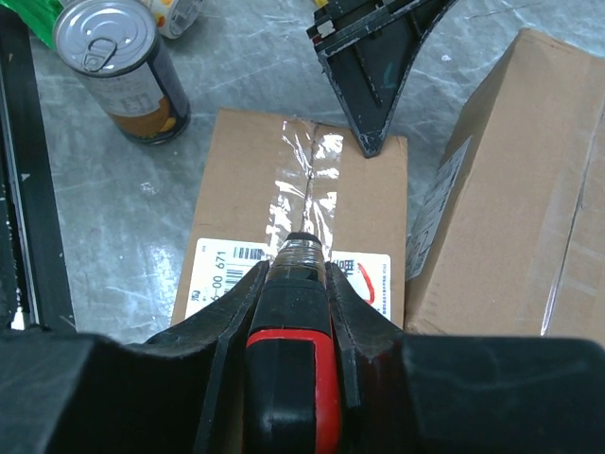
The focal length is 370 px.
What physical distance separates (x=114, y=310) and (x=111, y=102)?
175 mm

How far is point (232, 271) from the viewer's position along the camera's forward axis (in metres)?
0.243

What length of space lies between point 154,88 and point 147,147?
0.271 ft

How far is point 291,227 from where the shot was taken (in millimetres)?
256

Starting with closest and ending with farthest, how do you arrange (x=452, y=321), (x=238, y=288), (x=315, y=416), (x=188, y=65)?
(x=315, y=416) < (x=238, y=288) < (x=452, y=321) < (x=188, y=65)

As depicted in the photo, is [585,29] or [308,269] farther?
[585,29]

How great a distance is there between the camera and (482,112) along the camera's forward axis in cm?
30.5

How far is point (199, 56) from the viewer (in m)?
0.401

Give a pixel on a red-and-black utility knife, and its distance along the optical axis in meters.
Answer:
[293, 359], 0.074 meters

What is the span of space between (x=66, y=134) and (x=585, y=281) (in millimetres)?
461

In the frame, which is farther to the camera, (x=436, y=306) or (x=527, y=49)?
(x=527, y=49)

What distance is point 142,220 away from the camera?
346 millimetres

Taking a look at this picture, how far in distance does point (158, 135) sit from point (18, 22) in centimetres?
22.8

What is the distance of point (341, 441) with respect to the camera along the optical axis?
7.0 centimetres

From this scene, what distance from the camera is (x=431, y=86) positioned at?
0.408 metres

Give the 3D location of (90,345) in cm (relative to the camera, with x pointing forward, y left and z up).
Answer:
(3.4, 2.0, -1.1)

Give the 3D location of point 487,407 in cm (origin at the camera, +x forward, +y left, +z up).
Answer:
(3.0, -1.5, -1.5)

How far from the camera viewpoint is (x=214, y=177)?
262 millimetres
